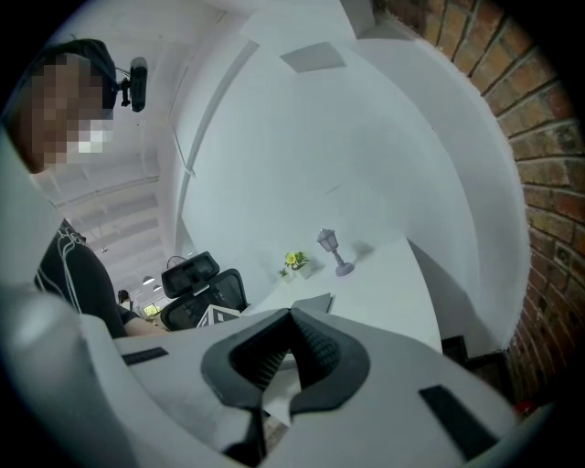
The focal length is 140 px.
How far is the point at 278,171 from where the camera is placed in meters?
0.656

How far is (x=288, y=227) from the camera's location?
73.7cm

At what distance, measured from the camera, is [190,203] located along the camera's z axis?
142.9cm

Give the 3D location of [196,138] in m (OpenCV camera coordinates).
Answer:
(-0.850, -0.851, 0.910)

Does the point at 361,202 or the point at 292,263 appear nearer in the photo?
the point at 361,202

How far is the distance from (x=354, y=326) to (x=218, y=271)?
87.2 cm

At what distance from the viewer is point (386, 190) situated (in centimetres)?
43.7

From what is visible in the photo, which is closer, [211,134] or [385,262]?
[385,262]

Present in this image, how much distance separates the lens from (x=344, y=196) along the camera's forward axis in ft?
1.741

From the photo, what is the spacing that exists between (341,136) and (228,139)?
2.484 feet

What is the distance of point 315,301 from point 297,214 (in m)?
0.417

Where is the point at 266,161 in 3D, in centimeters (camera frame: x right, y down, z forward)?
(-14.2, -39.5, 67.4)

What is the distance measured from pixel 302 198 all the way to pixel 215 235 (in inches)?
41.10

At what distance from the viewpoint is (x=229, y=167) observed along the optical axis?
846 mm

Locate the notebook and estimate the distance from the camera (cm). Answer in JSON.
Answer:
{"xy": [314, 303], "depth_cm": 40.0}

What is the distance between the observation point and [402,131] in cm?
32.9

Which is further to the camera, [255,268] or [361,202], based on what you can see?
[255,268]

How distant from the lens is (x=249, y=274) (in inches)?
44.44
